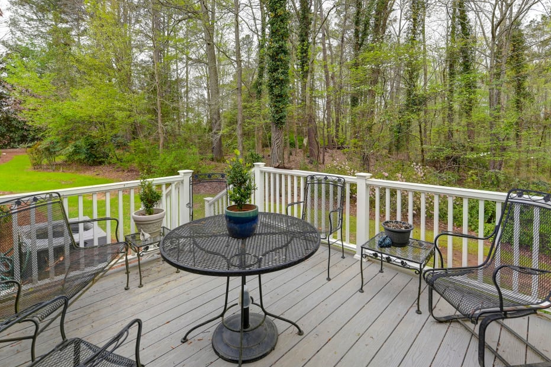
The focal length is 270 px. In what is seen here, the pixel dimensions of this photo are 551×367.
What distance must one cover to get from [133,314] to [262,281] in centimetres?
111

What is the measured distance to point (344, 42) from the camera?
400 inches

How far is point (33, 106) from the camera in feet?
29.1

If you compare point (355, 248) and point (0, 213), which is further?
point (355, 248)

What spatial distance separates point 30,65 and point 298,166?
32.1 feet

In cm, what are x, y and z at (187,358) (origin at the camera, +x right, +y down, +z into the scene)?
(-55, 109, 168)

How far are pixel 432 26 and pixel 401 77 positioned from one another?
2.74 meters

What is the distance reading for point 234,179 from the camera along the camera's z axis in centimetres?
179

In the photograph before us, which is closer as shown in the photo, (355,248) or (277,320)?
(277,320)

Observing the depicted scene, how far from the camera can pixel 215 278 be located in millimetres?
2671

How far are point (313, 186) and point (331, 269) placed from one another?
102 cm

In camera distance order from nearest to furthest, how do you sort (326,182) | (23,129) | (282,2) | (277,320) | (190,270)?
(190,270)
(277,320)
(326,182)
(282,2)
(23,129)

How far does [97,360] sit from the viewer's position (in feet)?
3.48

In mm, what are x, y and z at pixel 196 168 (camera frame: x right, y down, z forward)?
(-2703, -509, 9082)

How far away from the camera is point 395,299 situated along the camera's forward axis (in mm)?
2277

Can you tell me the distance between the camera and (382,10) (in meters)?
7.88

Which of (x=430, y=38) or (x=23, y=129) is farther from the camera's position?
(x=23, y=129)

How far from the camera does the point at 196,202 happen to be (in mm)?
3366

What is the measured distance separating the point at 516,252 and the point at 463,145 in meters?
6.54

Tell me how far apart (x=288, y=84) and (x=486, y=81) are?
518 centimetres

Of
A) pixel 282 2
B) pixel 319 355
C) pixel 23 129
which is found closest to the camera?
pixel 319 355

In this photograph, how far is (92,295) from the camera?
236cm

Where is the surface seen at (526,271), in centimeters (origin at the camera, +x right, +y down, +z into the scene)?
(139, 49, 147)
